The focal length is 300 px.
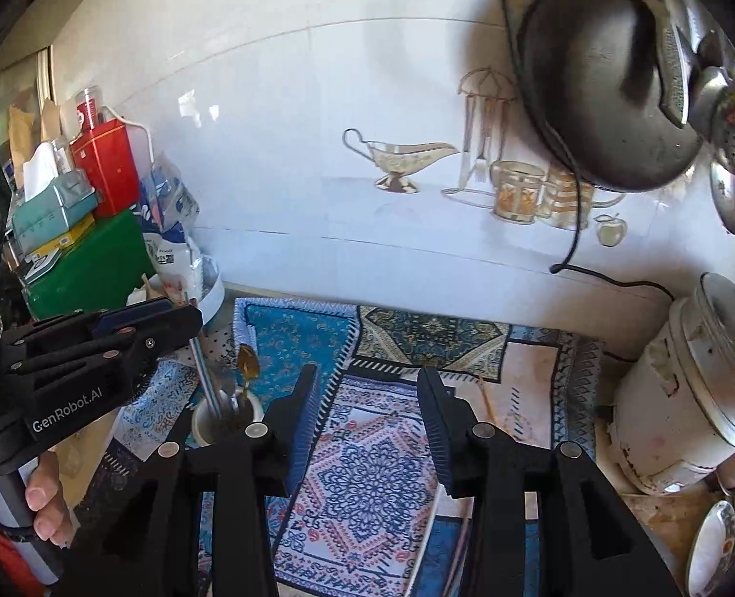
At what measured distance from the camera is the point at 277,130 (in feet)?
1.076

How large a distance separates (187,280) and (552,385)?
23.69 inches

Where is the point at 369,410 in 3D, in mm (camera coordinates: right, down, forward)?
(2, 158, 403)

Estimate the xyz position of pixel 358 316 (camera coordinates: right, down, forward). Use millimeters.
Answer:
(-15, 30, 482)

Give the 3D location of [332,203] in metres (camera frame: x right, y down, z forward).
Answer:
(-0.047, -0.126, 0.382)

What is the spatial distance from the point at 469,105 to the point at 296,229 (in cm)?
29.5

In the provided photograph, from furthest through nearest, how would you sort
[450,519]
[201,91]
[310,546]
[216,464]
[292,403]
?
[201,91] → [450,519] → [310,546] → [292,403] → [216,464]

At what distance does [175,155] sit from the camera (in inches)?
15.19

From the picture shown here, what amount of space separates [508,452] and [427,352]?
0.417 m

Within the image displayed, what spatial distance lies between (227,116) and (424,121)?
27.0cm

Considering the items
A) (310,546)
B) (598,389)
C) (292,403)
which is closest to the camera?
(292,403)

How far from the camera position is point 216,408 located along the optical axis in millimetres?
310

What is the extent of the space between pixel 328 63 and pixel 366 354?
1.379 ft

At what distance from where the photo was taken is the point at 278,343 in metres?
0.499

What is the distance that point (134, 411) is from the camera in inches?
14.83

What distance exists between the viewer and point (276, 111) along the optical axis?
1.016 ft

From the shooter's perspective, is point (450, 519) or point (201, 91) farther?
point (201, 91)

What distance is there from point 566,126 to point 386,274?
0.313 metres

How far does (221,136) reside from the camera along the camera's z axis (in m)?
0.350

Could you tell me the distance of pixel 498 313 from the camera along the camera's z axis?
418 millimetres

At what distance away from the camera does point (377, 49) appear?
0.233 metres

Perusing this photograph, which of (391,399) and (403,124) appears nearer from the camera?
(403,124)

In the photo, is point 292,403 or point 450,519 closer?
point 292,403
